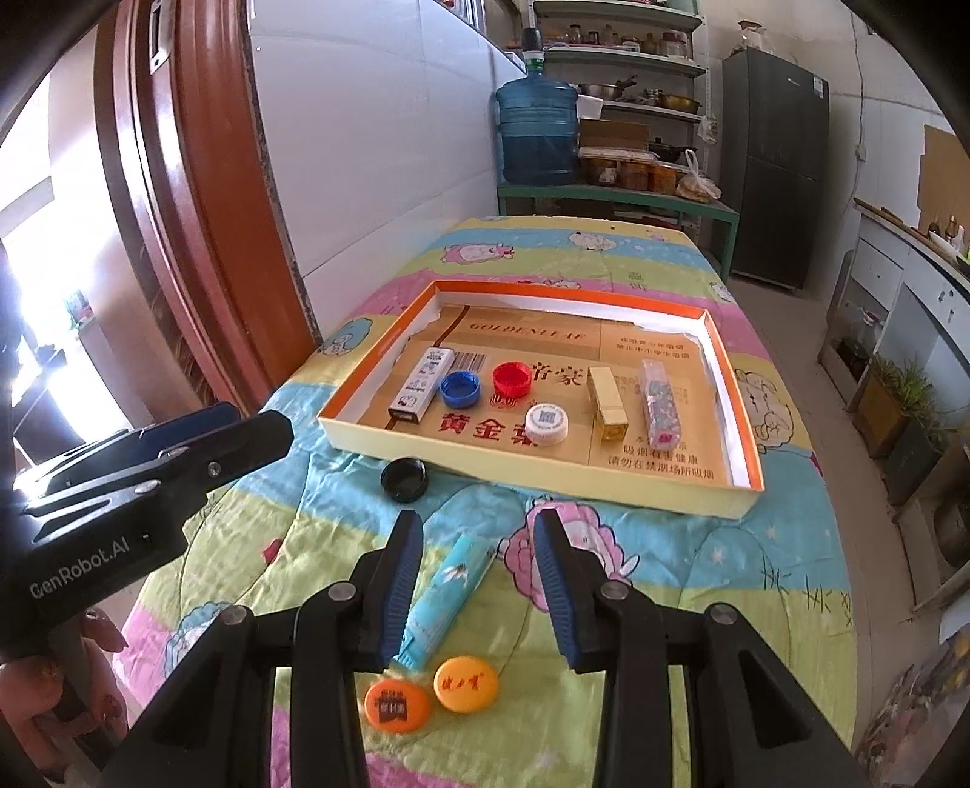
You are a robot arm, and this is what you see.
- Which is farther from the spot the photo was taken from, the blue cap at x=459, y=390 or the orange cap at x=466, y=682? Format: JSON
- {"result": "blue cap"}
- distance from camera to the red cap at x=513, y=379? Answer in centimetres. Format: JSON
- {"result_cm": 29.3}
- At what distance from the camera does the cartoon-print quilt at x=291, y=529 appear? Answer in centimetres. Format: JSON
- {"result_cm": 21.6}
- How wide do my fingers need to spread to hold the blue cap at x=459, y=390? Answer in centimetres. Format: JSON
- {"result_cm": 3.1}
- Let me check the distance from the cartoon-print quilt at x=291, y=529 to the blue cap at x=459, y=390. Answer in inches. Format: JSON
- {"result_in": 6.4}
